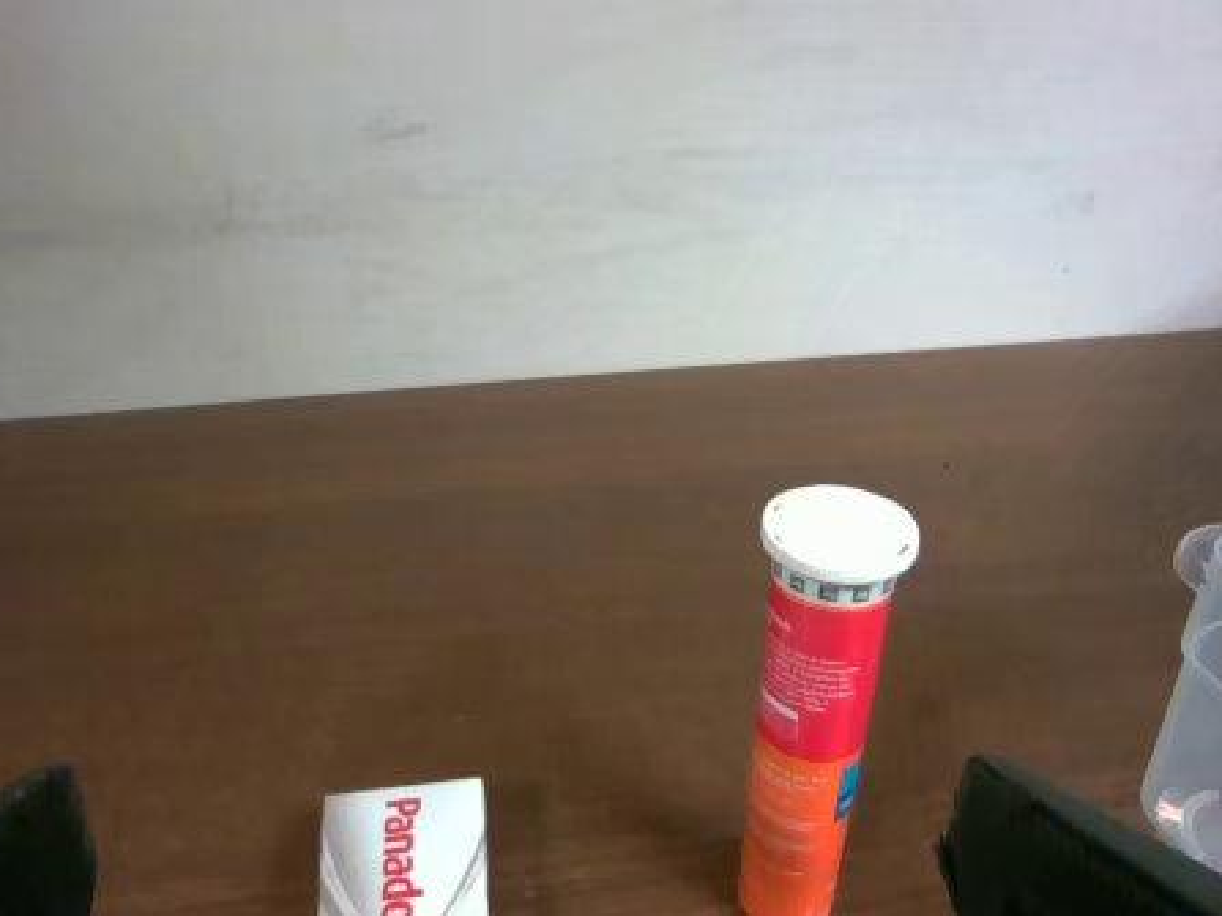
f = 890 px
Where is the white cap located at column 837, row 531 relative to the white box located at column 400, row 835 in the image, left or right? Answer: Right
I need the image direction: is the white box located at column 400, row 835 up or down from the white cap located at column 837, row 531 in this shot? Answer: Down
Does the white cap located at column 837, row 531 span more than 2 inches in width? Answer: No
